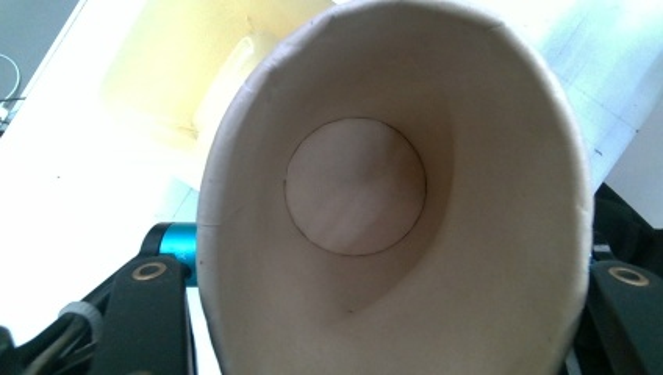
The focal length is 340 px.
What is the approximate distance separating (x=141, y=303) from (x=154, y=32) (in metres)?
0.24

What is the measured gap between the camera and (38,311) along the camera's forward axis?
14.81 inches

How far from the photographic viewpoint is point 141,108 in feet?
0.90

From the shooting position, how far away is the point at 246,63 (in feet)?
1.19

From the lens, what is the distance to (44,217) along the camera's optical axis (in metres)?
0.37

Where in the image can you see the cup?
(391, 205)

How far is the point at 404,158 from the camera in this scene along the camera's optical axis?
0.553 feet

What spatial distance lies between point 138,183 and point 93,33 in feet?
0.58

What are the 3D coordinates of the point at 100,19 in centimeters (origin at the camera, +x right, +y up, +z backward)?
(-25.9, 18.9, -37.7)

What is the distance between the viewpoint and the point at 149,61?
25.2 centimetres

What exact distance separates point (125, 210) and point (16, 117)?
169 millimetres

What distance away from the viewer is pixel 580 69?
0.37m

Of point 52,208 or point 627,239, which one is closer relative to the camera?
point 52,208

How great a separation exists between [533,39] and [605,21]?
0.08 m

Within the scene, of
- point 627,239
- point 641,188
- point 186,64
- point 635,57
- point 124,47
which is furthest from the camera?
point 641,188

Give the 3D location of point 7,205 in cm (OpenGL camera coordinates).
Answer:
(-36.2, -2.0, -37.6)

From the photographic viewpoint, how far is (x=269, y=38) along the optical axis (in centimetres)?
36.0
